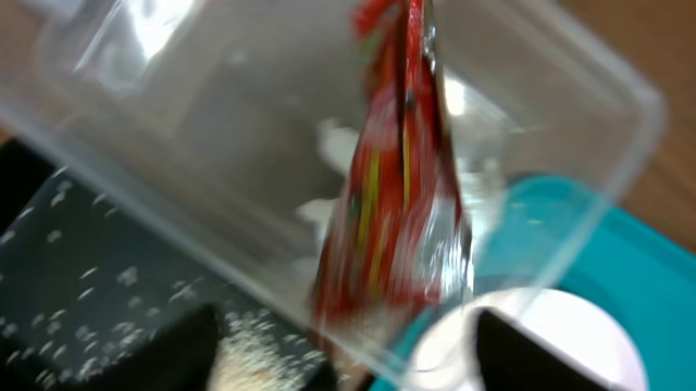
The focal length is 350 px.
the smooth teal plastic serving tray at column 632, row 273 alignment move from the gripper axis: Right 229 millimeters and down 108 millimeters.
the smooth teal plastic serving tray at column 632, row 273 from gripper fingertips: 297 millimeters.
